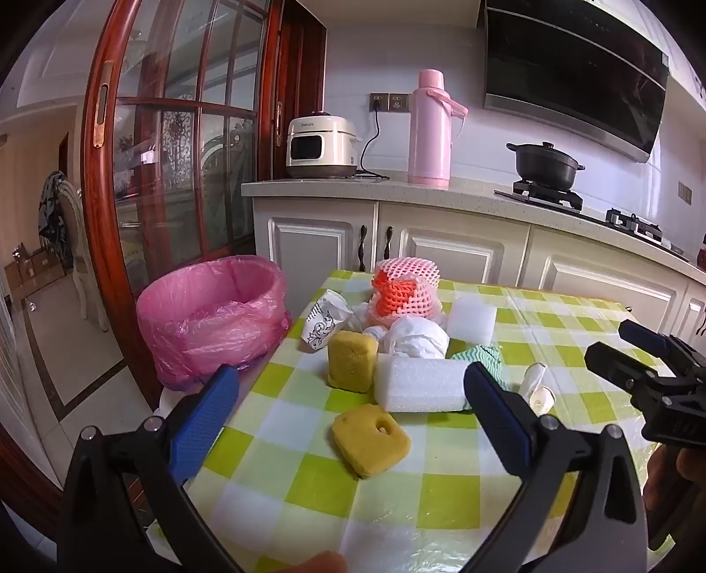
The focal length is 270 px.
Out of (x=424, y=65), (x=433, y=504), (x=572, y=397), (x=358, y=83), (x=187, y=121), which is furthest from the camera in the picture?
(x=358, y=83)

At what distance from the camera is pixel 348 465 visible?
213 millimetres

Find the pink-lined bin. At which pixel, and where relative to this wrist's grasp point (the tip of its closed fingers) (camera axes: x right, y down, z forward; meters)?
[212, 313], offset (-0.163, -0.007, 0.158)

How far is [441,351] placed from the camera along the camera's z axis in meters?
0.296

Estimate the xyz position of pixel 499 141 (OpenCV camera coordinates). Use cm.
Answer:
(63.4, -64.0, 91.8)

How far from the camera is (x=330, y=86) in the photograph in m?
1.020

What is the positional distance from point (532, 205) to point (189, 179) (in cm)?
92.0

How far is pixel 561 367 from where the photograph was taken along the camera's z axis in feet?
1.006

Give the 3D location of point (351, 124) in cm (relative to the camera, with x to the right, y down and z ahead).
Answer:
(-0.1, -59.5, 84.7)

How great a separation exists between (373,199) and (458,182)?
2.115 feet

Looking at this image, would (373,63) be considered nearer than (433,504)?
No

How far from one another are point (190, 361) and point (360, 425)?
8.53 inches

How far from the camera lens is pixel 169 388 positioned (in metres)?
0.303

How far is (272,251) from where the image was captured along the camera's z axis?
0.789 meters

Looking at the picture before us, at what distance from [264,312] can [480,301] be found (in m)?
0.400

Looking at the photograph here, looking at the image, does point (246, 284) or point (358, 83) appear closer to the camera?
point (246, 284)

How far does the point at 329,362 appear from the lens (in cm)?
29.5

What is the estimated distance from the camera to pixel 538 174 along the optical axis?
651 millimetres
